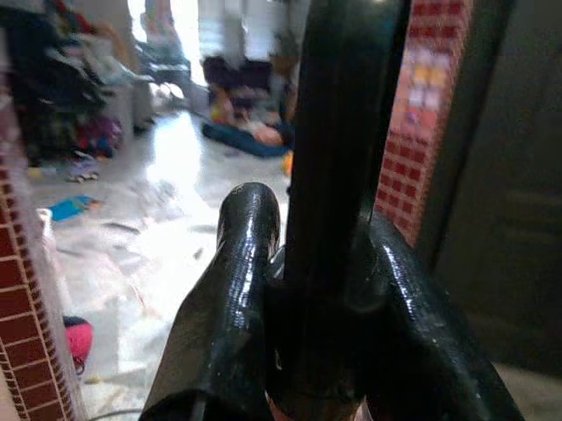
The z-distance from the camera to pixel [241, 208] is 3.4 in.
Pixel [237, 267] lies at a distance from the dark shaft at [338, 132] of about 1.1 in.
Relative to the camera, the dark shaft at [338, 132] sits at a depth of 2.2 in.
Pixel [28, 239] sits 19.3 in from the camera.
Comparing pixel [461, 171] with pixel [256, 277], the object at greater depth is pixel [461, 171].
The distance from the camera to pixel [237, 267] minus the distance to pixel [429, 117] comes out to -32.4 in.
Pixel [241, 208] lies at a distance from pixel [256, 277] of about 1.1 in.
